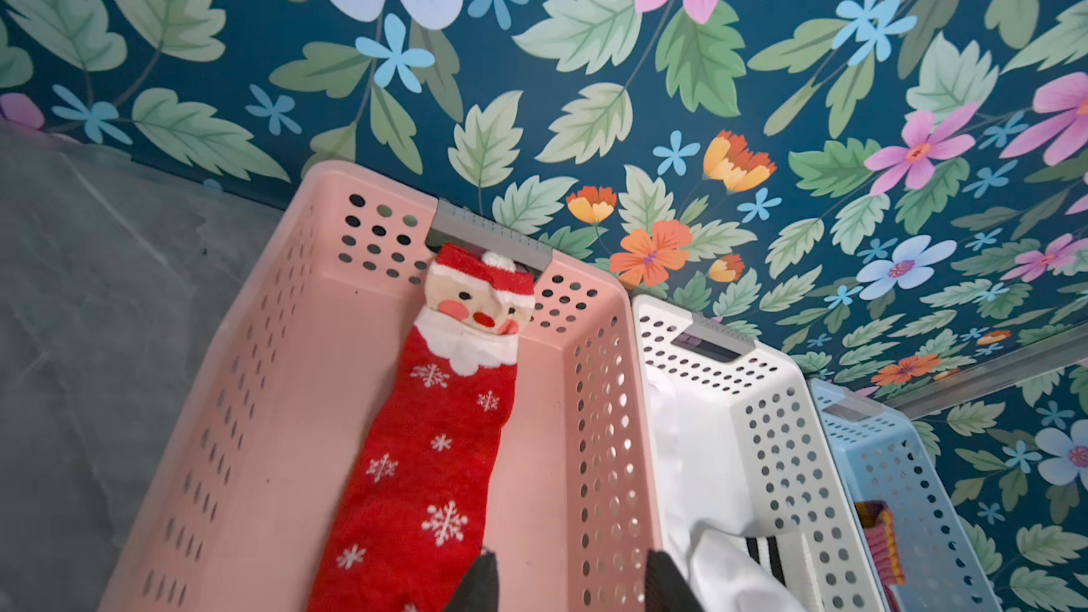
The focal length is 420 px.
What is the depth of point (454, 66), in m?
0.243
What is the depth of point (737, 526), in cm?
38.1
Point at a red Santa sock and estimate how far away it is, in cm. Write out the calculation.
Pixel: (406, 537)
Edges: (363, 447), (486, 491)
Span in pixels = sqrt((486 - 363)^2 + (491 - 447)^2) = 131 px
Real span ≈ 7.5 cm
Distance from the camera = focal length * real span / span in pixels = 420 * 7.5 / 131 = 24.0 cm
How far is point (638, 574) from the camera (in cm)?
22.4
